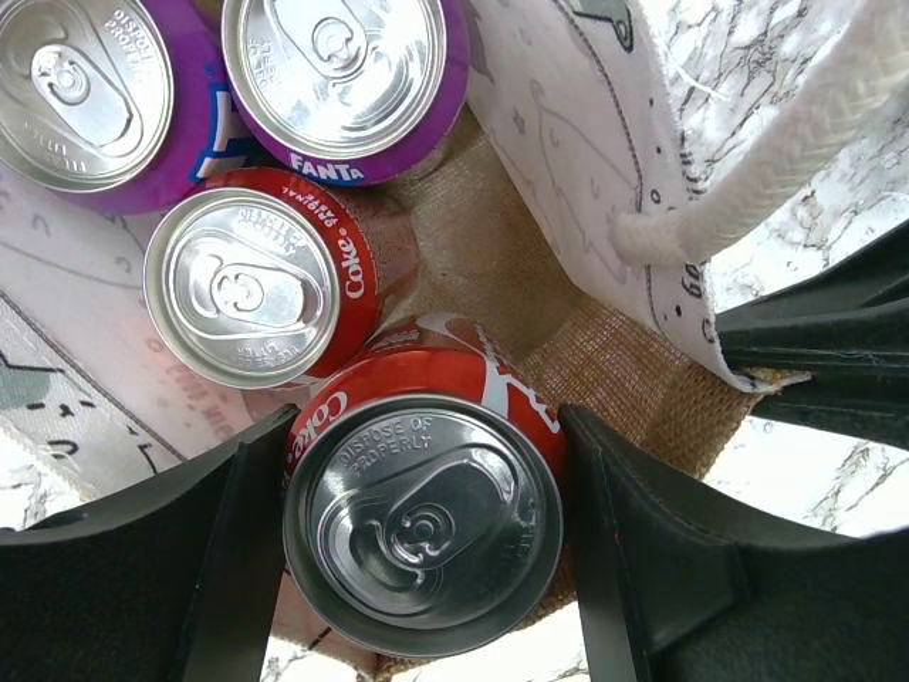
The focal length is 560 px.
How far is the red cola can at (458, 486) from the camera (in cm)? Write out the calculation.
Real span ≈ 5.2 cm
Edge pixels: (285, 481), (556, 489)
Span in pixels = sqrt((556 - 285)^2 + (489 - 481)^2) = 271 px
Depth = focal length * real span / span in pixels = 560 * 5.2 / 271 = 10.7 cm
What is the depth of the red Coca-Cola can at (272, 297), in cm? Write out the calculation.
Real span ≈ 5.9 cm
Edge pixels: (250, 388), (303, 178)
Span in pixels = sqrt((303 - 250)^2 + (388 - 178)^2) = 217 px
Depth = focal length * real span / span in pixels = 560 * 5.9 / 217 = 15.2 cm
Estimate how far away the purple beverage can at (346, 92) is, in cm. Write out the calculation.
Real span ≈ 5.7 cm
Edge pixels: (235, 92), (465, 92)
Span in pixels = 465 - 235 = 230 px
Depth = focal length * real span / span in pixels = 560 * 5.7 / 230 = 13.9 cm
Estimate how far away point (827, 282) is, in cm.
12.7
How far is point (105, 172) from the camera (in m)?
0.140
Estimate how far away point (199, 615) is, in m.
0.087
